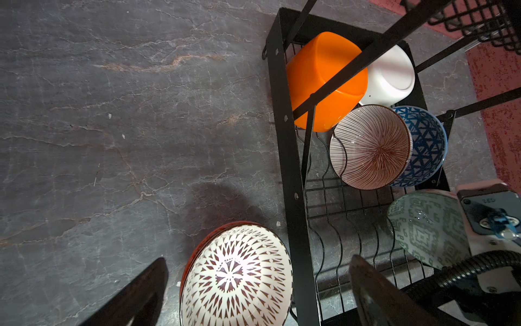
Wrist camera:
Q1. Which side of the blue-patterned bowl seen at (x=424, y=125) do I nudge, left or right, so it ends up farther from the middle of the image?
A1. left

Q2. To tow the blue-patterned bowl seen at (x=424, y=125) closer to the centre of the photo, which side of it should the rope be tied to, right or left?
A2. left

Q3. Which half of the picture (left or right) would you mask so that the white bowl seen at (x=391, y=78) stays visible?
A3. left

